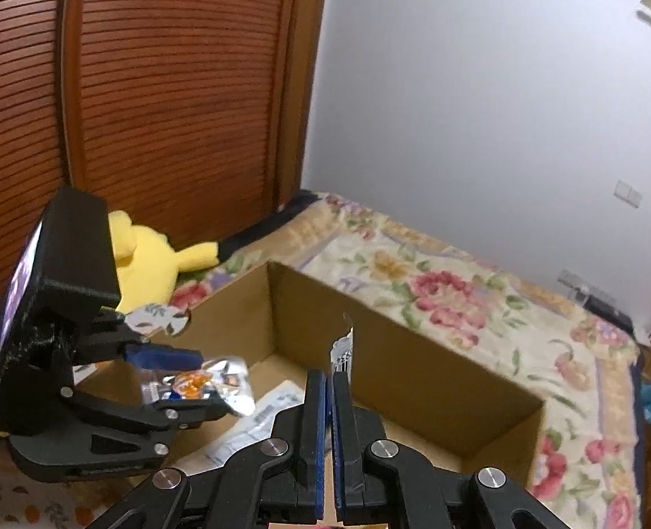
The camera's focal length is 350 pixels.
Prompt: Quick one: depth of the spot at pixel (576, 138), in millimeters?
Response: 1318 millimeters

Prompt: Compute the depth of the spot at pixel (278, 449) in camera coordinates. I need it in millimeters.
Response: 75 millimeters

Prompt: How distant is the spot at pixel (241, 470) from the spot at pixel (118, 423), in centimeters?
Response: 12.3 centimeters

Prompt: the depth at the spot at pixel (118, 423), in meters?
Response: 0.143 meters

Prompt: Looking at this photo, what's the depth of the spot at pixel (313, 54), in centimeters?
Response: 182.3 centimeters

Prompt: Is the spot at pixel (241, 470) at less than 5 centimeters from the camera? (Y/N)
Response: N

